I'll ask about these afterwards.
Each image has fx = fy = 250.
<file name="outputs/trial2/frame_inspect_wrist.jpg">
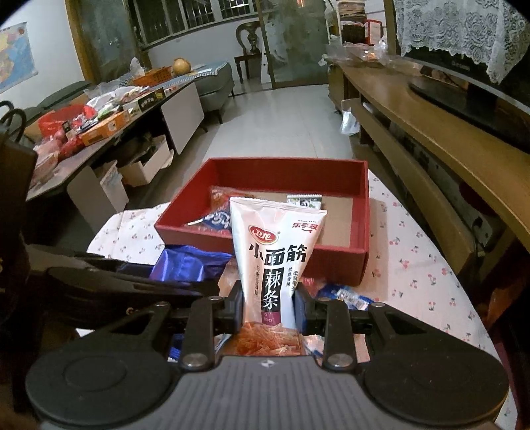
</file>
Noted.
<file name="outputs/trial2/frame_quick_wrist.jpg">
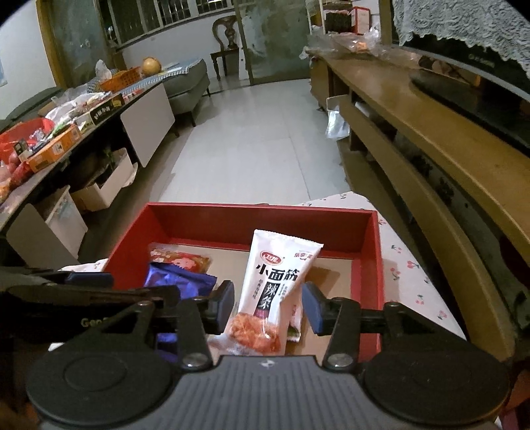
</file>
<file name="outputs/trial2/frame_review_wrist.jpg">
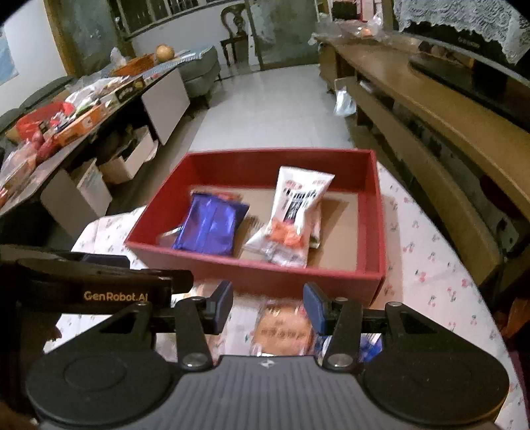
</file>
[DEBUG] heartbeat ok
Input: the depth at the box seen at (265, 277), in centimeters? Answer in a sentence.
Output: Measured from the camera, the box seen at (265, 277) is 22.2 centimetres away.
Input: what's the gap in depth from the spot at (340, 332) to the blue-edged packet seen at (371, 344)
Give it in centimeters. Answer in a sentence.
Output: The difference in camera distance, the blue-edged packet seen at (371, 344) minus the spot at (340, 332), is 12.4 centimetres.
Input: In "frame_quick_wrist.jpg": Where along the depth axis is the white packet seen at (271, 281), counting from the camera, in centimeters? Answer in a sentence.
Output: The depth at the white packet seen at (271, 281) is 22.6 centimetres.
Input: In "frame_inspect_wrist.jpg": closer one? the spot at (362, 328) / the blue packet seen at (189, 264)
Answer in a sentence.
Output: Comparing how far the spot at (362, 328) and the blue packet seen at (189, 264) are from the camera, the nearer is the spot at (362, 328).
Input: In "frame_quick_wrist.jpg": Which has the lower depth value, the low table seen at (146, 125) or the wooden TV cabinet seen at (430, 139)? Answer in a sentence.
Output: Comparing how far the low table seen at (146, 125) and the wooden TV cabinet seen at (430, 139) are from the camera, the nearer is the wooden TV cabinet.
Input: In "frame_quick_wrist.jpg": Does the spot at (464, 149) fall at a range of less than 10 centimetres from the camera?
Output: no
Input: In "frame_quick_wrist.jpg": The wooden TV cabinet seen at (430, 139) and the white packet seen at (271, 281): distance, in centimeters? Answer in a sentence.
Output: The segment joining the wooden TV cabinet seen at (430, 139) and the white packet seen at (271, 281) has a length of 24.5 centimetres.
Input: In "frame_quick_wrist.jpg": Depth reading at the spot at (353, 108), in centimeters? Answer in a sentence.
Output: Seen from the camera, the spot at (353, 108) lies at a depth of 52.8 centimetres.
